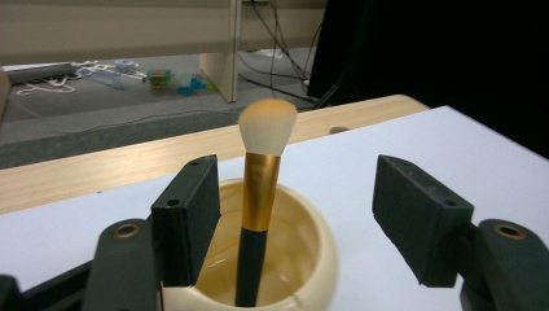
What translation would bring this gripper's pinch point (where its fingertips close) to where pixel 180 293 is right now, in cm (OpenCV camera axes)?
(-4.9, 5.1, 0.4)

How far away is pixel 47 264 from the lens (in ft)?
0.729

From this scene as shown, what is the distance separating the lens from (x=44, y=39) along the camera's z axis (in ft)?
4.018

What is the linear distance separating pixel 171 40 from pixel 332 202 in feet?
4.735

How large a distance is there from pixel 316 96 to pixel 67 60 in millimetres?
1256

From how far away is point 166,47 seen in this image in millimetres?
1464

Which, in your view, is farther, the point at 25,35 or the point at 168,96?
the point at 168,96

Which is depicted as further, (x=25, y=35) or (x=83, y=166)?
(x=25, y=35)

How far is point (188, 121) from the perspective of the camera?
1.632m

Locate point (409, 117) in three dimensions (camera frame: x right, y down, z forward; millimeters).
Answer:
(245, -67, 500)

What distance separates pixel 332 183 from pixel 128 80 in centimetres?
197.6

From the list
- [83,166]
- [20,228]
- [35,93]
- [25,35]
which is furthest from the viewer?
[35,93]

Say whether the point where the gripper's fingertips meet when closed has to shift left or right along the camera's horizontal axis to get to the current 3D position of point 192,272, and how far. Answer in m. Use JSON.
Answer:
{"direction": "left", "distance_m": 0.032}

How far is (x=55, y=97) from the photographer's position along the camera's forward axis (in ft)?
5.375

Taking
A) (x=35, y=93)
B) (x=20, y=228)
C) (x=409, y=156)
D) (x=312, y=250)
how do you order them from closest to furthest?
(x=312, y=250)
(x=20, y=228)
(x=409, y=156)
(x=35, y=93)

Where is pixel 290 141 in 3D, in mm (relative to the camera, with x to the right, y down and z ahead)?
(26, -19, 416)

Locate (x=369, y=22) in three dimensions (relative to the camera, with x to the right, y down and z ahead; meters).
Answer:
(0.424, -0.581, 1.224)

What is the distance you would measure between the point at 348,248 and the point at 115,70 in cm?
221.6

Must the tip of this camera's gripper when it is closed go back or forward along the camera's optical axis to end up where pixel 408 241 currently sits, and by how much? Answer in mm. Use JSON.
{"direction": "back", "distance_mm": 29}

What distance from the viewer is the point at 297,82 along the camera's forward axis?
2.205 m

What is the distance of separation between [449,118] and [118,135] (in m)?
1.462

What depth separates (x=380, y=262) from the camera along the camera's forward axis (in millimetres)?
260

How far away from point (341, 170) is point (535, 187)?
277mm

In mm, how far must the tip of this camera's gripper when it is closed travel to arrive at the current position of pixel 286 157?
253

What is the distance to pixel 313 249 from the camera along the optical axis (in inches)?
6.38

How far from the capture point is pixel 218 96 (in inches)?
75.11
